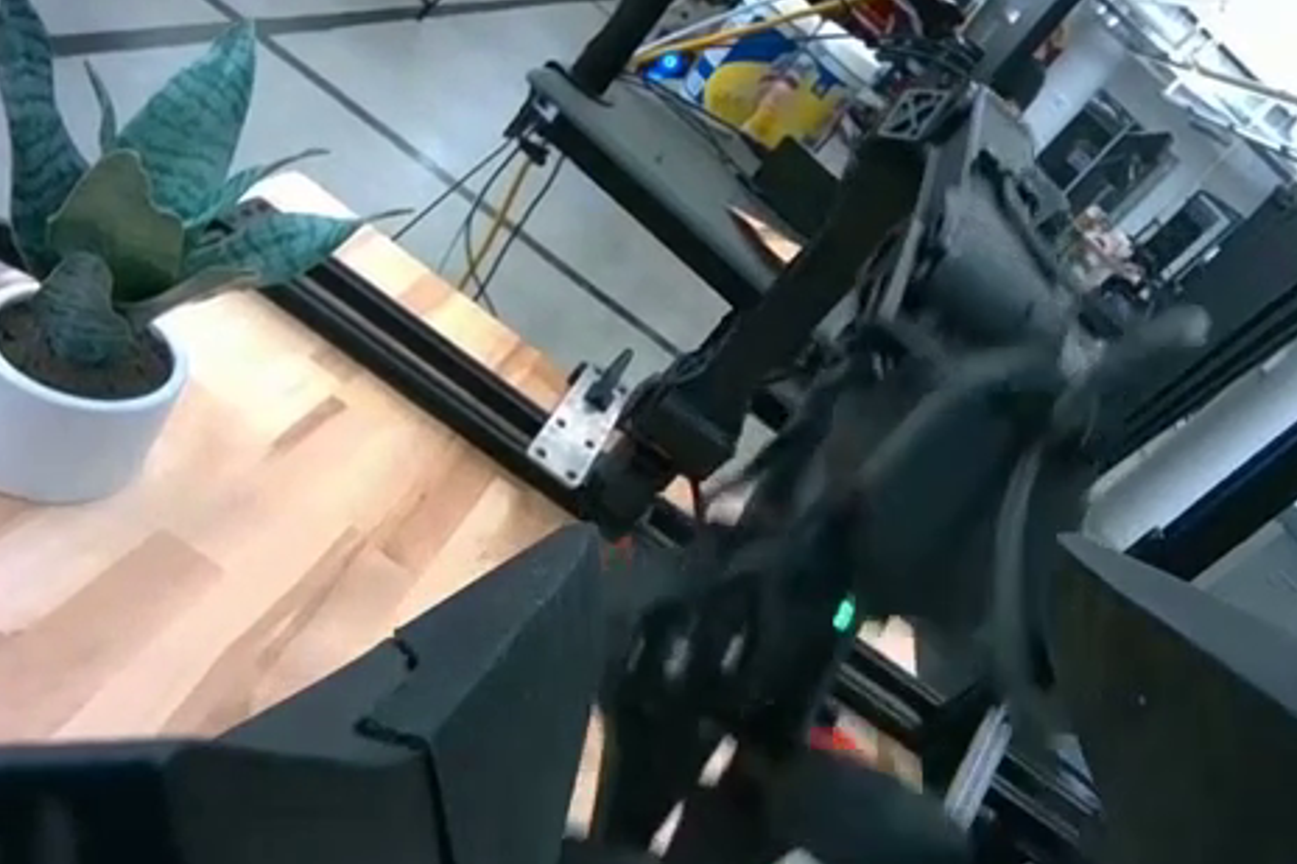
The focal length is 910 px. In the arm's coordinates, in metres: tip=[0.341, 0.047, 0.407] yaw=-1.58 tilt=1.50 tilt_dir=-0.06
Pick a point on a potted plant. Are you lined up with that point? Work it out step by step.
Potted plant: pixel (138, 239)
Spot straight below the gripper: below the image
Offset right in the image ≈ -0.206 m
Offset up in the image ≈ 0.298 m
Image right, in the arm's axes = (cos(yaw), sin(yaw)) = (cos(-1.58), sin(-1.58)) = (-0.009, -1.000)
Image up, in the arm's axes = (-sin(yaw), cos(yaw)) = (1.000, -0.009)
Move = offset right * image right + offset up * image up = -0.206 * (-0.009, -1.000) + 0.298 * (1.000, -0.009) = (0.300, 0.203) m
New position = tip + move = (0.341, 0.047) + (0.300, 0.203) = (0.641, 0.250) m
Length of the move = sqrt(0.300^2 + 0.203^2) = 0.362 m
Lined up (within 0.02 m)? 0.362 >= 0.02, so no
